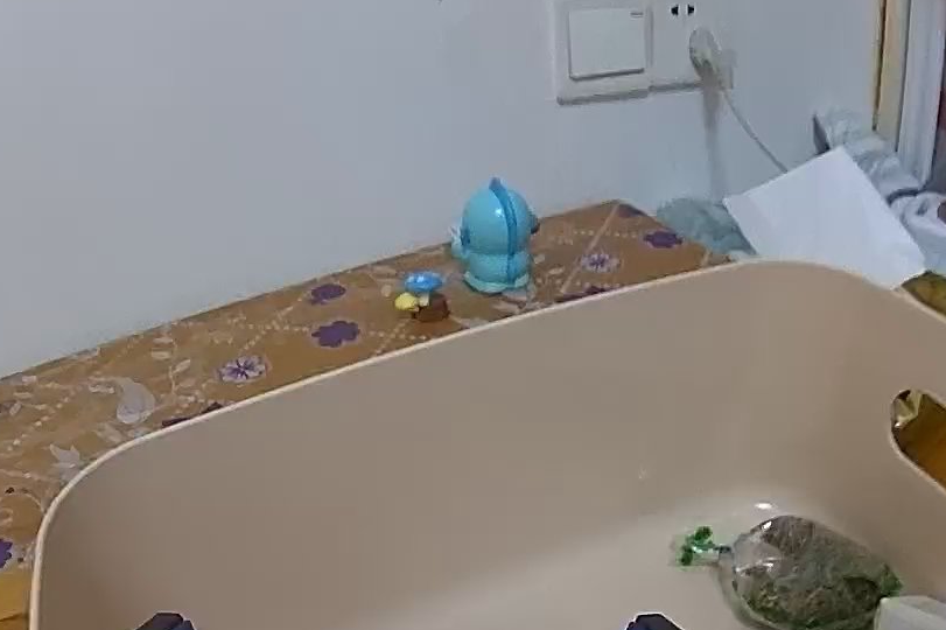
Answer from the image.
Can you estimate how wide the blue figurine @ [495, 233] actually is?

46 mm

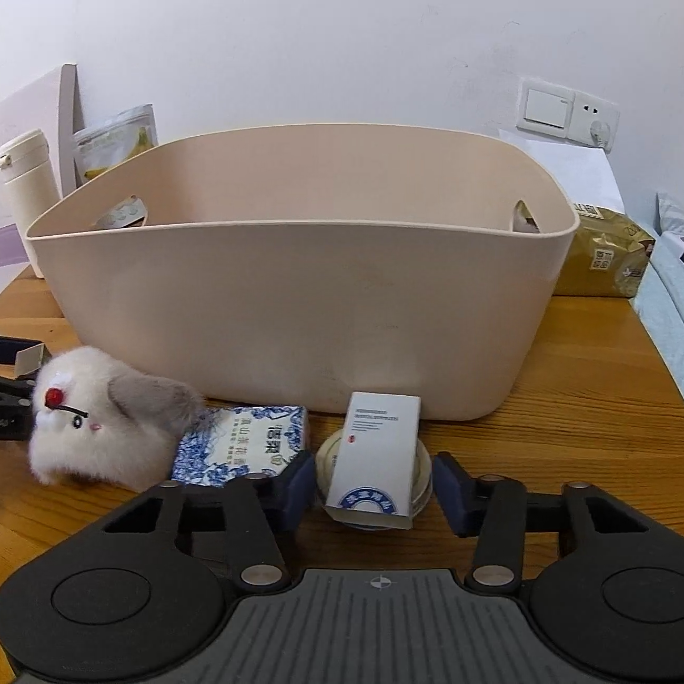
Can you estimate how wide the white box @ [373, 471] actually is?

28 mm

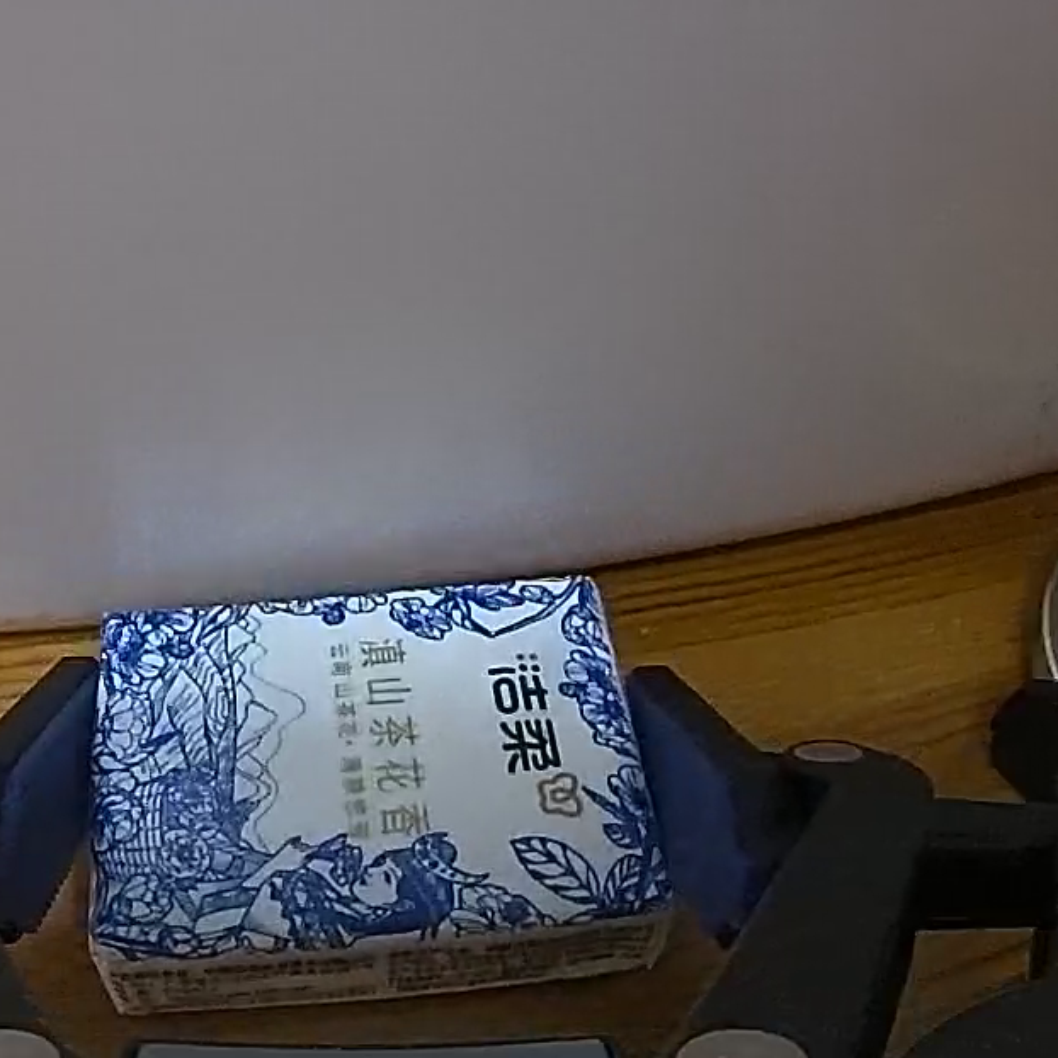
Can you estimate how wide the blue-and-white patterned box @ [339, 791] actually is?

57 mm

